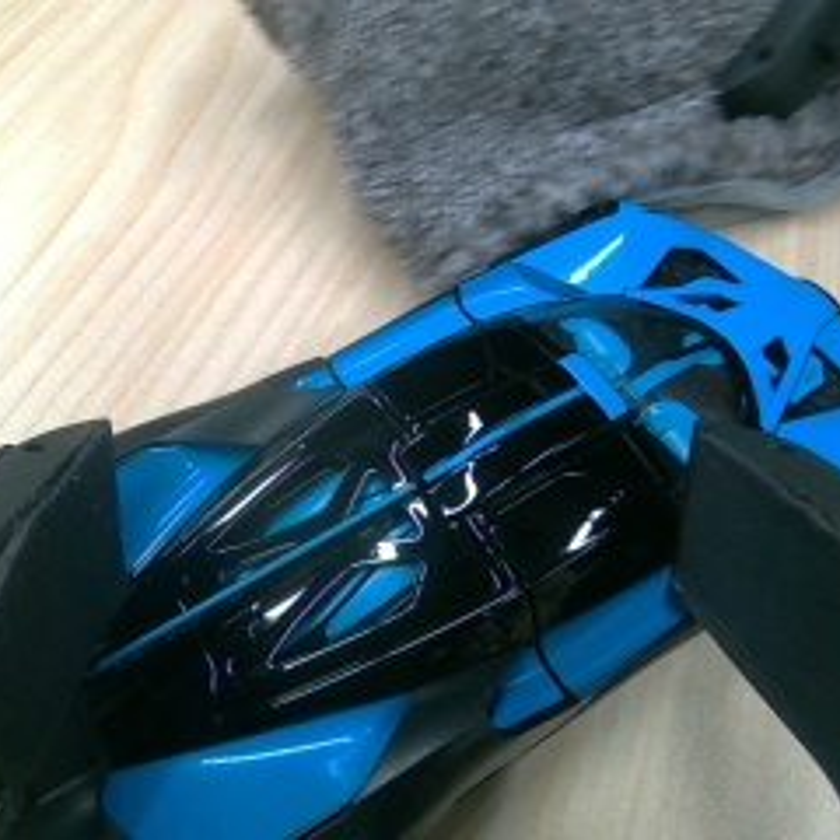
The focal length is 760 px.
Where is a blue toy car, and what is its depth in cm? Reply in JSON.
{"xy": [400, 516], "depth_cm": 8.7}
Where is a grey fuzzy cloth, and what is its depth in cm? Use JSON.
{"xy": [523, 110], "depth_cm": 14.4}
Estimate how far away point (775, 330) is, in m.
0.125
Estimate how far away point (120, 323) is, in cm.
15.4
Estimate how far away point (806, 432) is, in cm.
10.2
